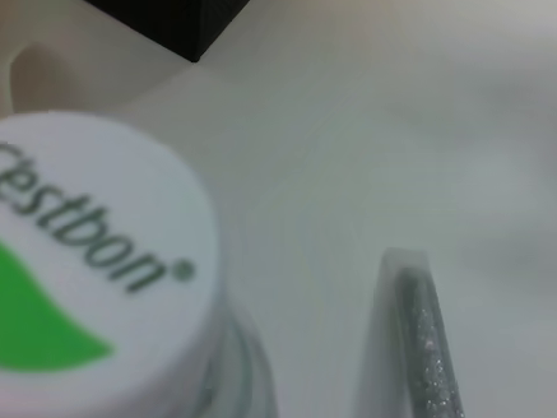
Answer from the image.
- How much distance separates the camera from the spot at pixel (360, 230)? A rough figure will do.
- Close to 28 cm.
- Using depth, how far is the spot at pixel (73, 54) from the spot at pixel (356, 193)? A rough figure will do.
- 12 cm
- depth from camera for the spot at pixel (356, 193)
A rough figure will do.
- Roughly 28 cm from the viewpoint.
